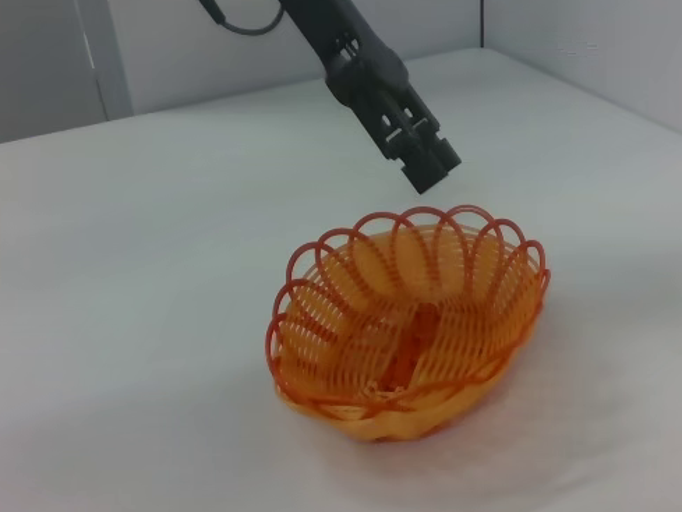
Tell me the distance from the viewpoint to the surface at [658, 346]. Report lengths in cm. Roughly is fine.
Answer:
44 cm
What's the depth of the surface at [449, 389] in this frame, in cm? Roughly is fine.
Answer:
37 cm
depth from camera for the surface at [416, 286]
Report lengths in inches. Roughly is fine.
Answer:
18 in
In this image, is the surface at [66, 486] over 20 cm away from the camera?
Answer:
yes
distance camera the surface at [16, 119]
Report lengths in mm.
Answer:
1054 mm
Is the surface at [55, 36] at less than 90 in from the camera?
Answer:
yes
